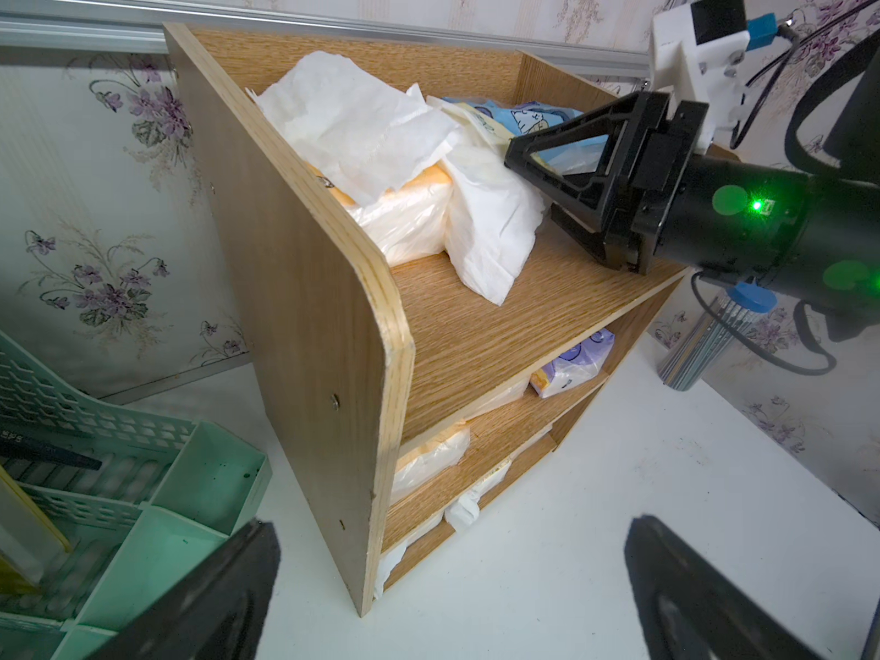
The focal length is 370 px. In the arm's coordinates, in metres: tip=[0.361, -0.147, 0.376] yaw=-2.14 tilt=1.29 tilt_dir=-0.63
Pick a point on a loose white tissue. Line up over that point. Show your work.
Loose white tissue: pixel (482, 252)
Where the gripper would land: below the image
Gap right in the image ≈ 0.020 m
Gap up in the image ≈ 0.154 m
Image right, in the arm's axes = (cos(yaw), sin(yaw)) = (cos(-2.14), sin(-2.14)) = (-0.539, -0.842)
Image up, in the arm's axes = (-sin(yaw), cos(yaw)) = (0.842, -0.539)
Move = gap right × image right + gap up × image up = 0.020 × (-0.539, -0.842) + 0.154 × (0.842, -0.539) = (0.119, -0.100) m
New position = tip + move = (0.361, -0.147) + (0.119, -0.100) = (0.480, -0.247) m
Distance to move = √(0.119² + (-0.100)²) = 0.155 m
Already lined up (within 0.02 m)? 0.155 ≥ 0.02, so no
